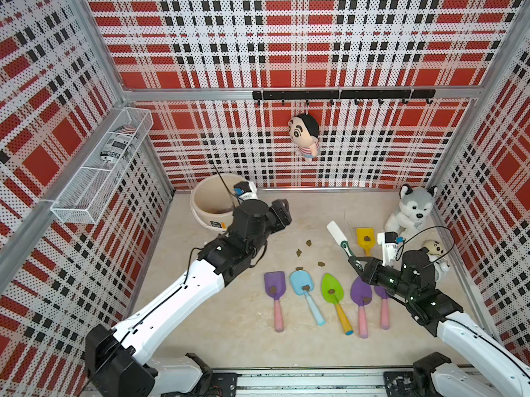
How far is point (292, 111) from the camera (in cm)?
99.6
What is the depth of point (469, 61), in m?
0.86
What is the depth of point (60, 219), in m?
0.64
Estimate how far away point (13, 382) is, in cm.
56.3
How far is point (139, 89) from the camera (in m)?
0.91
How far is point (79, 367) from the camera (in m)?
0.74
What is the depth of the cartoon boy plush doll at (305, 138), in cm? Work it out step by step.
Actual size ~ 17.0 cm
Edge pixels: (302, 114), (308, 161)
Size in the image = sqrt((308 - 302)**2 + (161 - 114)**2) = 47 px
Focal length ~ 270 px
Distance = focal length * actual size / size in the image = 270 * 17.0 / 47 = 97.7 cm
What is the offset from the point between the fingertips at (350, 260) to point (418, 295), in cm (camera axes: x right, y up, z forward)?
11.1, -5.0, -17.7
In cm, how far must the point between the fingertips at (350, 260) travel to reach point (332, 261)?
21.9
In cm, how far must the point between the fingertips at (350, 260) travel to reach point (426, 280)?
22.7
